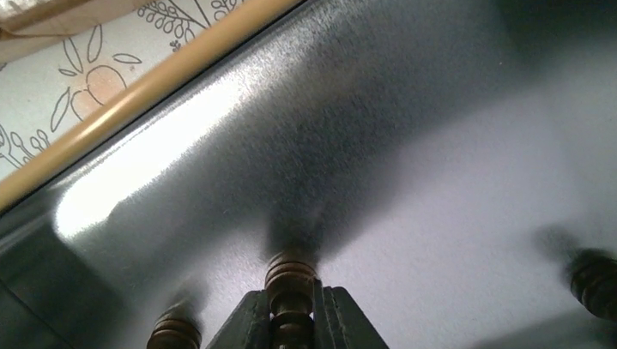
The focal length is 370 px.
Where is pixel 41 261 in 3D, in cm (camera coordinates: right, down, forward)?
(-8.1, 2.6, 10.6)

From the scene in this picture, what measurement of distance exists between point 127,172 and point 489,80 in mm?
96

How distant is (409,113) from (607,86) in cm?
4.7

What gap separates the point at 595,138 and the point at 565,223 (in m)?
0.024

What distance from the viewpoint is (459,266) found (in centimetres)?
10.9

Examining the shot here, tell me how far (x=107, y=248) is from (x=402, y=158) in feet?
0.289

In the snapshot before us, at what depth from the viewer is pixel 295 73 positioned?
3.53 inches

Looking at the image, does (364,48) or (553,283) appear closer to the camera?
(364,48)

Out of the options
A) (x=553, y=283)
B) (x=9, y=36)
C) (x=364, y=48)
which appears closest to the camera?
(x=9, y=36)

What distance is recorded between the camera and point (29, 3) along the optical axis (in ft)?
0.202

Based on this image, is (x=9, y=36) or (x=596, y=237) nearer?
(x=9, y=36)

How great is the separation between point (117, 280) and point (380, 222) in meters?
0.081

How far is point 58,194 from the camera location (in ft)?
0.324

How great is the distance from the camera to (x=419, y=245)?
4.20 inches

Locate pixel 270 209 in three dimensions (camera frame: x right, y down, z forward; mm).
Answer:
(-11, 10, 102)

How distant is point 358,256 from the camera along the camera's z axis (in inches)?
4.25

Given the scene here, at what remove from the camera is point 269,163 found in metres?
0.097

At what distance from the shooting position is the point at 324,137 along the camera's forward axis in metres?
0.095

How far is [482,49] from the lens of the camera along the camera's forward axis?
8.8 cm

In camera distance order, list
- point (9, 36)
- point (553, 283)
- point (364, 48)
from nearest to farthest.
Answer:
1. point (9, 36)
2. point (364, 48)
3. point (553, 283)

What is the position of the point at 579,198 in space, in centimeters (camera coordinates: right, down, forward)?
(7.3, 0.6, 10.2)

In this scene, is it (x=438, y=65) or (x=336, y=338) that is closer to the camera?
(x=336, y=338)

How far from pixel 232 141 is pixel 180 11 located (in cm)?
3.3
